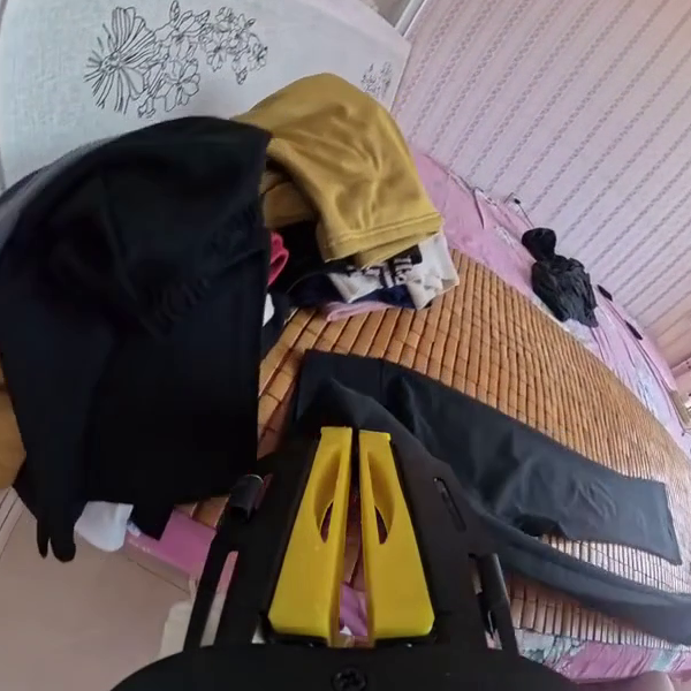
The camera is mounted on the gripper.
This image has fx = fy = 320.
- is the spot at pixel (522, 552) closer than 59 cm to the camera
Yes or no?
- yes
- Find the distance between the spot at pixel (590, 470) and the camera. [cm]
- I'd say 50.0 cm.
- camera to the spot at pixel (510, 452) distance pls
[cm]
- Depth: 43.2 cm.
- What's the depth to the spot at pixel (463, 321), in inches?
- Close to 25.2 in.
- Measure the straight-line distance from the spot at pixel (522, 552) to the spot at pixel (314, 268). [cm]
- My estimate is 44.8 cm.
